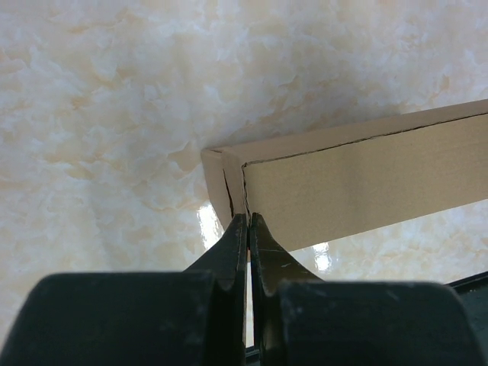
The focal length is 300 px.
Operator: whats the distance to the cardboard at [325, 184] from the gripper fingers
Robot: 5.2 centimetres
